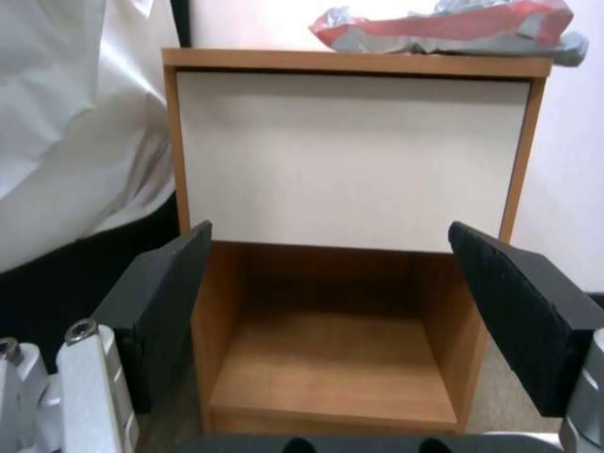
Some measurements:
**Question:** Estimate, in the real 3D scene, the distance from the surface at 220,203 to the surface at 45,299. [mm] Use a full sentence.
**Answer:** A straight line from the surface at 220,203 to the surface at 45,299 would be 172 mm long.

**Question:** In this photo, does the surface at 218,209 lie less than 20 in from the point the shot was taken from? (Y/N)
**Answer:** Y

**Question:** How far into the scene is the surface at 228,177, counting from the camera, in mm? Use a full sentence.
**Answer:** Measured from the camera, the surface at 228,177 is 347 mm away.

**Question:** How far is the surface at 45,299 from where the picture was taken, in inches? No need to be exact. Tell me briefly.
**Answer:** The surface at 45,299 is at a depth of 10 in.

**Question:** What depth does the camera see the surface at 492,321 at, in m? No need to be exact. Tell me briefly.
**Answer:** The depth of the surface at 492,321 is 0.10 m.

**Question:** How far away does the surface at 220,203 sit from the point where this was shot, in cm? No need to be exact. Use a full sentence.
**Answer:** The estimated depth of the surface at 220,203 from the camera is 36 cm.

